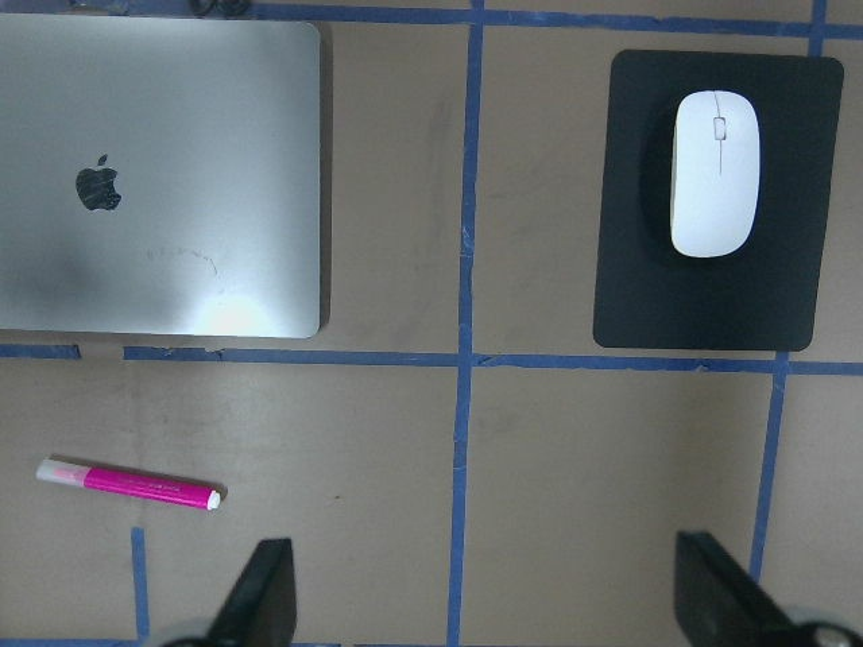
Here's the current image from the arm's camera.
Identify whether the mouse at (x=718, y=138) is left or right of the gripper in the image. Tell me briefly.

Right, I think.

